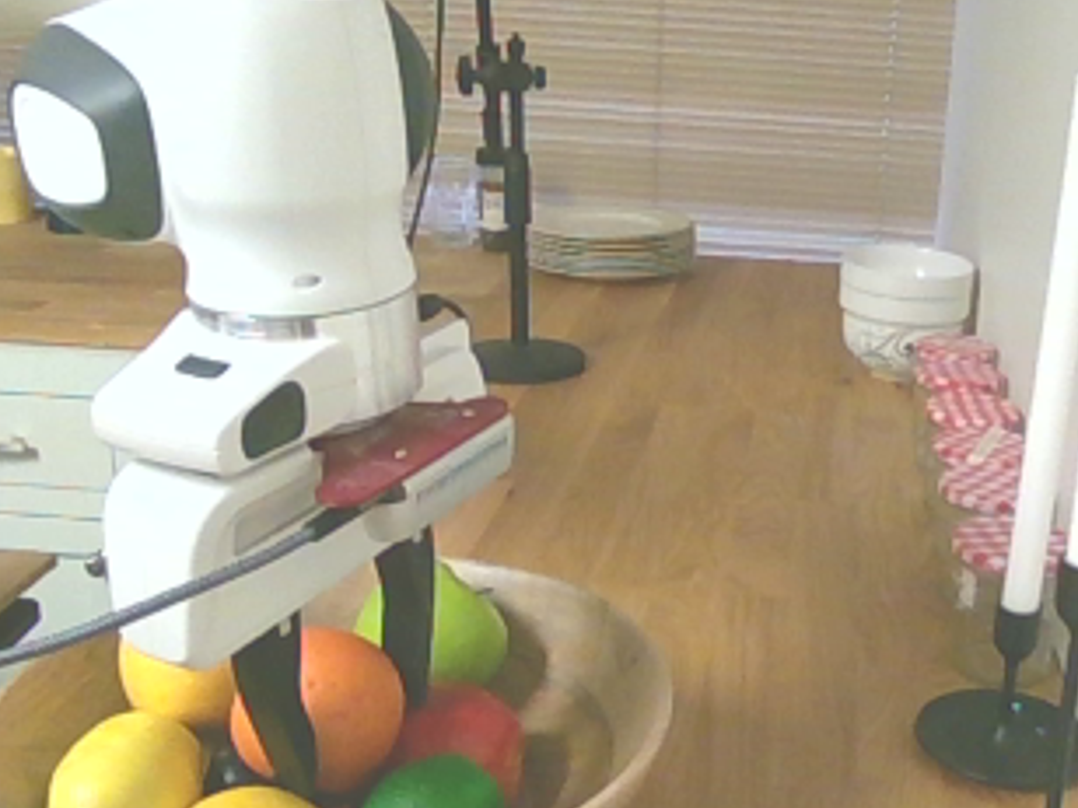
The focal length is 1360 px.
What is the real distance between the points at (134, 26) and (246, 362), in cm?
12.8
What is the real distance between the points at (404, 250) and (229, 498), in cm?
11.6
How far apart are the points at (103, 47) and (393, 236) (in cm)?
12.5
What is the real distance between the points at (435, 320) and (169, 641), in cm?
18.7
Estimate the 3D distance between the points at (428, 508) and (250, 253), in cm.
16.0
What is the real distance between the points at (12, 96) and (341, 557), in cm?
22.1
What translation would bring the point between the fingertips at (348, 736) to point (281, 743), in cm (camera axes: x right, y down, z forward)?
-1.3, -0.9, -5.3
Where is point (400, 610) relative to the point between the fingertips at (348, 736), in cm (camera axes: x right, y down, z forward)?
2.3, -5.7, 0.6
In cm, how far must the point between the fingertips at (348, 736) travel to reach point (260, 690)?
7.7
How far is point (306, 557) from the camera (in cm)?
54.3
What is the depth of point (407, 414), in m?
0.583
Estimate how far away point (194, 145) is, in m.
0.478
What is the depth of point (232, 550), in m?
0.506
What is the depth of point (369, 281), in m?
0.509
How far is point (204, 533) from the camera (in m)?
0.484
